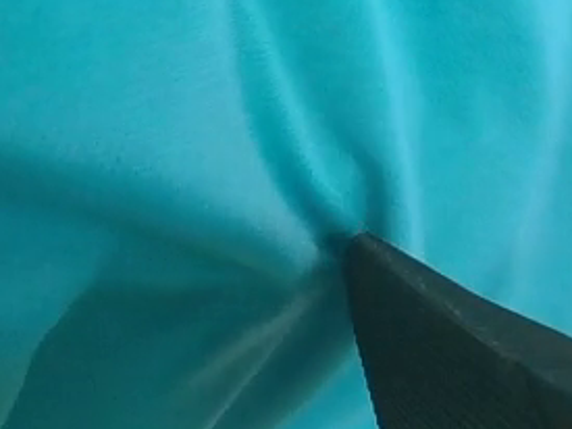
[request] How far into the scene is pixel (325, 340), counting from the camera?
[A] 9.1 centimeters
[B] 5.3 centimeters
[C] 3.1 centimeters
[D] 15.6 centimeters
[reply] D
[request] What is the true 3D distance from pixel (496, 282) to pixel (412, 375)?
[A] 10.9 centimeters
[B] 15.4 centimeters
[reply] A
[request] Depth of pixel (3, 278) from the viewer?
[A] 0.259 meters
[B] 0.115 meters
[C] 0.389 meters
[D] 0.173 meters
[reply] B
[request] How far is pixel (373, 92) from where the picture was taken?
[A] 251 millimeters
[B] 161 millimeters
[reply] B
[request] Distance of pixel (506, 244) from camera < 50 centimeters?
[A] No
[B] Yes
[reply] B
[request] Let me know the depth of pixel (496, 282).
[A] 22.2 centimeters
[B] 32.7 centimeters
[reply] A
